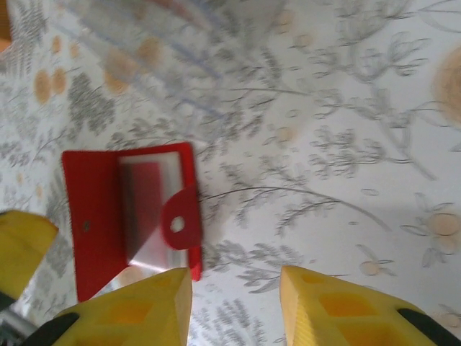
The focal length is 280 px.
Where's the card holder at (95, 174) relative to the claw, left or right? left
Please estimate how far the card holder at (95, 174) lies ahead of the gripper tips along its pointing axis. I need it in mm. ~133 millimeters
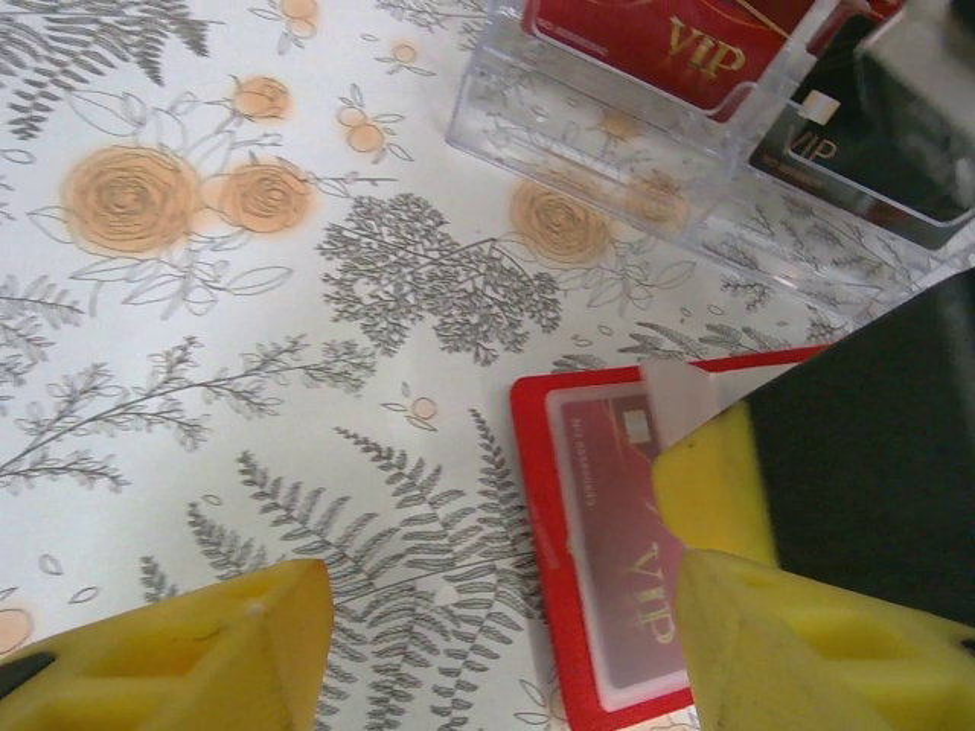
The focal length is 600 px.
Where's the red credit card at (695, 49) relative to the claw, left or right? right
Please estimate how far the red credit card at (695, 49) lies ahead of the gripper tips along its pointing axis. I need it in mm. ~157 millimeters
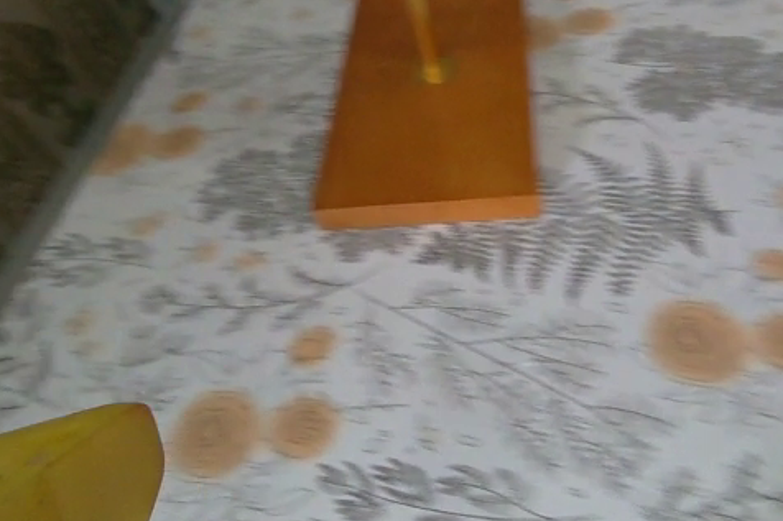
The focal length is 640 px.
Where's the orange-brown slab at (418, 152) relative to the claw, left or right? left
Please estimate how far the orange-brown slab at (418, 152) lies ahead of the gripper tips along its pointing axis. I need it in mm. ~259 millimeters
